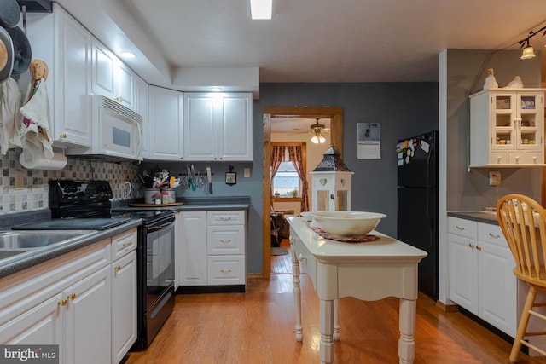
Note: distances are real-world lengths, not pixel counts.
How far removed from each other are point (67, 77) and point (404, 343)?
2226 mm

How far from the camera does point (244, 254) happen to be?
3.07 metres

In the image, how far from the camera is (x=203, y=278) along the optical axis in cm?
303

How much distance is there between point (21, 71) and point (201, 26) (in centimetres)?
125

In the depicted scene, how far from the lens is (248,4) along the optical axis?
1955 millimetres

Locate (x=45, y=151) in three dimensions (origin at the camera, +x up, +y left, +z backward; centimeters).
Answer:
(17, 123, -161)

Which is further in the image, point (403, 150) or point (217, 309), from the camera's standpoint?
point (403, 150)

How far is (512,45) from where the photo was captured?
2.65 metres

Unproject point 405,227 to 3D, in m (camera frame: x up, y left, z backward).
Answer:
(-0.51, -1.48, -3.31)

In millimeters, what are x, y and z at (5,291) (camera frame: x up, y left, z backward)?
(-347, 844, -934)

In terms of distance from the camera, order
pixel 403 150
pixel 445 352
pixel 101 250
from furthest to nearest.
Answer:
pixel 403 150 → pixel 445 352 → pixel 101 250

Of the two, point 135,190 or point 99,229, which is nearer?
point 99,229

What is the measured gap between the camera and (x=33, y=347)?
106 cm

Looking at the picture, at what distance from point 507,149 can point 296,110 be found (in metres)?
2.09

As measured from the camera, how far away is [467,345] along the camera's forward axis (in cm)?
207

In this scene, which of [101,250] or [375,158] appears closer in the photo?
[101,250]

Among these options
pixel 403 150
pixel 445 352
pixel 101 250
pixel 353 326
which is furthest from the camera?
pixel 403 150

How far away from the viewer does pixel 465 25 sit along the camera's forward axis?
2299 millimetres

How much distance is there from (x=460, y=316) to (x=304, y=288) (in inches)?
55.7

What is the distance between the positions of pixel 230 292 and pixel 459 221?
2253mm

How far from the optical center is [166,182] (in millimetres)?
3309

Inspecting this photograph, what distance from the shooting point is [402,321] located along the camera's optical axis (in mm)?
1270

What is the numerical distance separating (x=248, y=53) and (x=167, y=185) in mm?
1658
